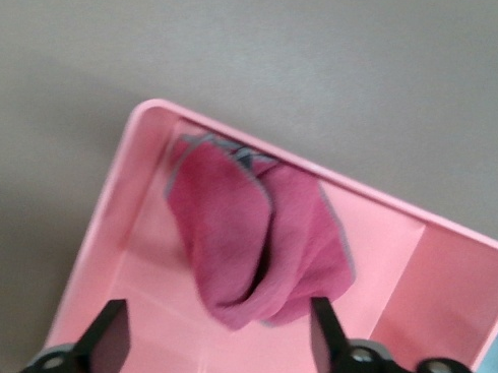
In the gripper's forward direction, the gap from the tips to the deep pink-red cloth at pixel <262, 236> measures 0.096 meters.
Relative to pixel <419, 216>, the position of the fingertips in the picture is lower.
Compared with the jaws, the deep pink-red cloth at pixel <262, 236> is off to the right.
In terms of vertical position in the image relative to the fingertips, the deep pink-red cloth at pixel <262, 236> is further up.
